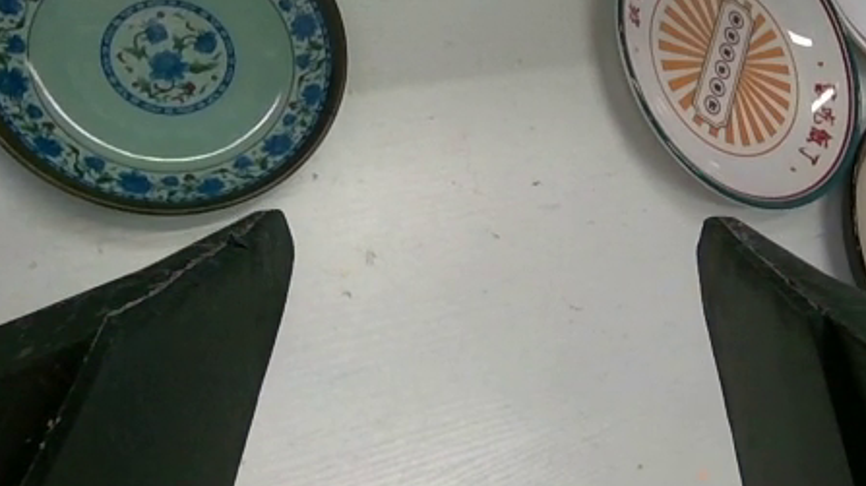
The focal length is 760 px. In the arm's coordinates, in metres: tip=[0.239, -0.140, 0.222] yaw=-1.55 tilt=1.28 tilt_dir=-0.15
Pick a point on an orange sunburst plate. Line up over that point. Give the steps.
Orange sunburst plate: at (737, 57)
Going straight down, the gripper lands at: (266, 333)
Offset right in the picture ≈ 0.272 m
Offset up in the picture ≈ 0.189 m
Picture right, in the arm's axes = (cos(yaw), sin(yaw)) = (cos(-1.55), sin(-1.55)) = (0.021, -1.000)
Picture up, in the arm's axes = (-sin(yaw), cos(yaw)) = (1.000, 0.021)
Move = offset right × picture right + offset up × picture up = 0.272 × (0.021, -1.000) + 0.189 × (1.000, 0.021) = (0.195, -0.268) m
Target = tip + move = (0.239, -0.140) + (0.195, -0.268) = (0.434, -0.408) m
Distance to move = √(0.195² + (-0.268)²) = 0.331 m
Lined up before the move (within 0.02 m)? 0.331 ≥ 0.02, so no
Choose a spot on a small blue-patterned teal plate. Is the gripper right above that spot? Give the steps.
Small blue-patterned teal plate: at (150, 47)
Going straight down, the gripper lands at: (266, 333)
Offset right in the picture ≈ -0.064 m
Offset up in the picture ≈ 0.115 m
Picture right, in the arm's axes = (cos(yaw), sin(yaw)) = (cos(-1.55), sin(-1.55)) = (0.021, -1.000)
Picture up, in the arm's axes = (-sin(yaw), cos(yaw)) = (1.000, 0.021)
Move = offset right × picture right + offset up × picture up = -0.064 × (0.021, -1.000) + 0.115 × (1.000, 0.021) = (0.114, 0.066) m
Target = tip + move = (0.239, -0.140) + (0.114, 0.066) = (0.353, -0.074) m
Distance to move = √(0.114² + 0.066²) = 0.132 m
Lined up (within 0.02 m)? 0.132 ≥ 0.02, so no
